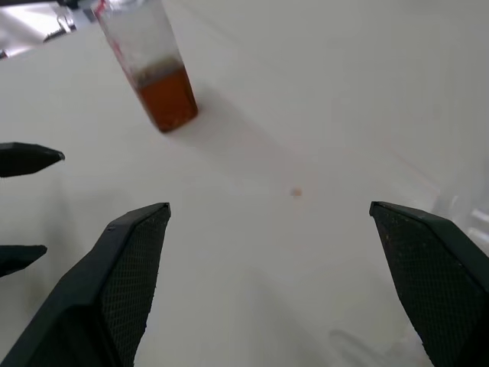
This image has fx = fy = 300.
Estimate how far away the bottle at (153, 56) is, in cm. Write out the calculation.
Actual size ≈ 5.5 cm
Edge pixels: (123, 71), (176, 46)
Apparent size = √((176 − 123)² + (71 − 46)²) = 59 px
Depth = focal length × actual size / apparent size = 300 × 5.5 / 59 = 28.0 cm
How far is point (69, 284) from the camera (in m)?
0.059
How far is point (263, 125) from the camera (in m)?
0.330
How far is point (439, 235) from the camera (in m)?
0.070
